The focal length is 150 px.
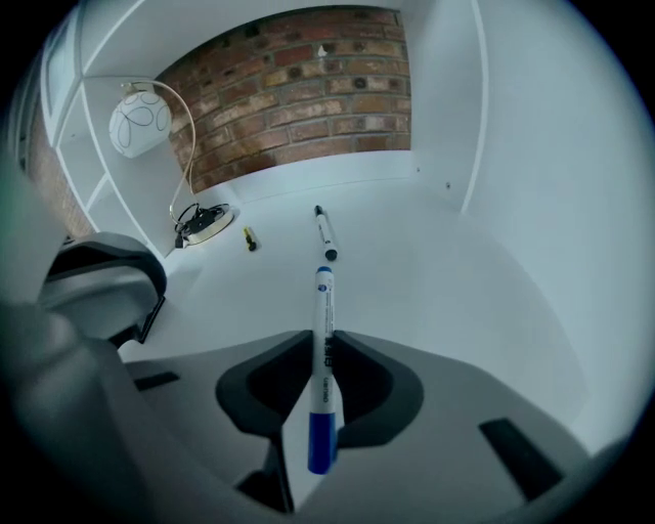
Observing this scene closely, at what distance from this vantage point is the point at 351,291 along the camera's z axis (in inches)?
6.25

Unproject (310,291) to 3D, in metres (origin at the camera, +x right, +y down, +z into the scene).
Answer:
(-0.017, 0.039, 0.166)

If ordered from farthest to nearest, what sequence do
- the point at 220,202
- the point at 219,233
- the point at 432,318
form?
the point at 220,202, the point at 219,233, the point at 432,318

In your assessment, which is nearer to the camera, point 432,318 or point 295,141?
point 432,318

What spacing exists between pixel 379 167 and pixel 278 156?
0.30 m

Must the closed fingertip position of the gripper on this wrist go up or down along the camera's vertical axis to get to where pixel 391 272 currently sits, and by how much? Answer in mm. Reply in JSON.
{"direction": "up", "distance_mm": 34}

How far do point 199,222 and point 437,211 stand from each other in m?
0.49

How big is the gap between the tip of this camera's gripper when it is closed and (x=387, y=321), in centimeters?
6.6

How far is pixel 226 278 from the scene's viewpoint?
201mm

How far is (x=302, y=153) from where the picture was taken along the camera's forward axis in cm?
41.9

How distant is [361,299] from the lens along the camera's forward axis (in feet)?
0.49

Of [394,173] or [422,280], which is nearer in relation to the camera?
[422,280]

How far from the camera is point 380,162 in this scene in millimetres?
378

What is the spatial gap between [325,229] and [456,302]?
0.19 metres

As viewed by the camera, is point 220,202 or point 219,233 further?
point 220,202

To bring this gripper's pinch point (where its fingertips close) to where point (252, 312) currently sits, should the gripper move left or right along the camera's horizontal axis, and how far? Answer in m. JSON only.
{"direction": "left", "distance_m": 0.075}

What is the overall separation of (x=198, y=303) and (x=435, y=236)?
354 mm

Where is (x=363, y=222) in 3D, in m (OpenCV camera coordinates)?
(0.063, -0.056, 0.251)

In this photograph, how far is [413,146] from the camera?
33.9cm

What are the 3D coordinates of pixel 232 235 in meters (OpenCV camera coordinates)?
(-0.195, -0.042, 0.292)

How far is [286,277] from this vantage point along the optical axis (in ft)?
0.61

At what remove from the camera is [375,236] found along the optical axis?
0.22 m

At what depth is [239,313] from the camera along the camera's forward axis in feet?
0.51

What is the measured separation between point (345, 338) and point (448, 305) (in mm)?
113

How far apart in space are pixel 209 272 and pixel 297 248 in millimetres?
154

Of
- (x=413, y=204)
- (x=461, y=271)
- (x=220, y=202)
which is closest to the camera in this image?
(x=461, y=271)

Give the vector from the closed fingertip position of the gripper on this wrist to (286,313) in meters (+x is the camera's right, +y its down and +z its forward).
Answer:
(-0.034, 0.006, 0.043)
